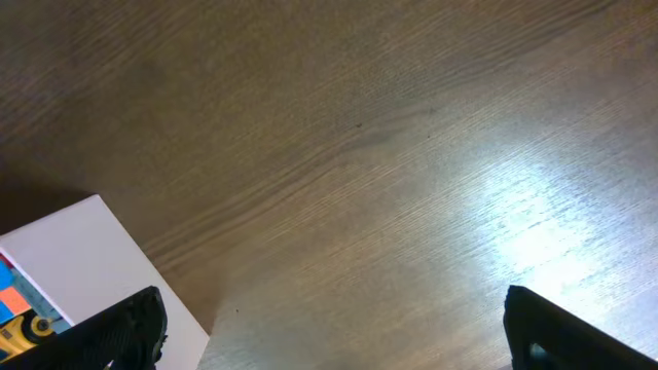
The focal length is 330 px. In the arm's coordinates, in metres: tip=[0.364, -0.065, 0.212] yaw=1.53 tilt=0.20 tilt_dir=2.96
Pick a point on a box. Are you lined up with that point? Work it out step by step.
Box: at (74, 252)
Going straight down, the gripper lands at: (320, 165)
Offset right in the picture ≈ -0.193 m
Offset up in the picture ≈ -0.057 m
Picture right, in the arm's axes = (cos(yaw), sin(yaw)) = (cos(1.53), sin(1.53)) = (0.041, 0.999)
Picture up, in the arm's axes = (-sin(yaw), cos(yaw)) = (-0.999, 0.041)
Move = offset right * picture right + offset up * picture up = -0.193 * (0.041, 0.999) + (-0.057) * (-0.999, 0.041) = (0.049, -0.195) m
New position = tip + move = (0.364, -0.065) + (0.049, -0.195) = (0.413, -0.260) m
Length of the move = sqrt(0.049^2 + (-0.195)^2) = 0.201 m
Lined up (within 0.02 m)? 0.201 >= 0.02, so no
